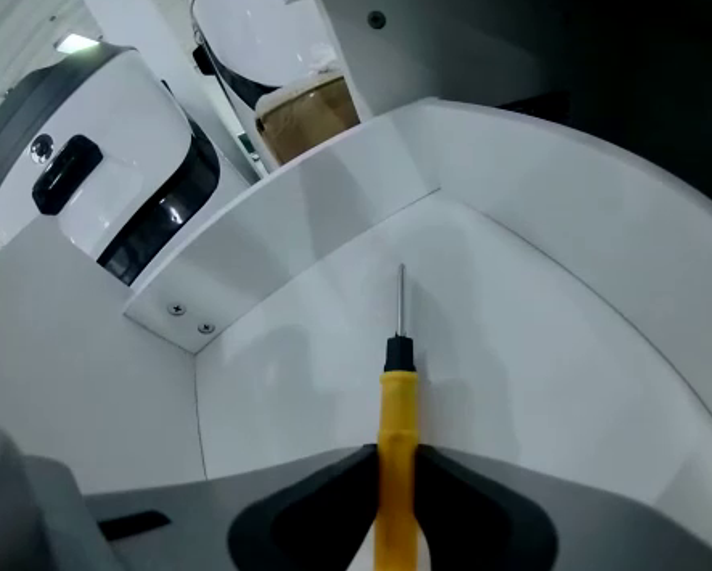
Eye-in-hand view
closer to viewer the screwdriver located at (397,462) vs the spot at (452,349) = the screwdriver located at (397,462)
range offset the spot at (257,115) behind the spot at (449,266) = 3.9 inches
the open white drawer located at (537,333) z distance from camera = 4.0 inches
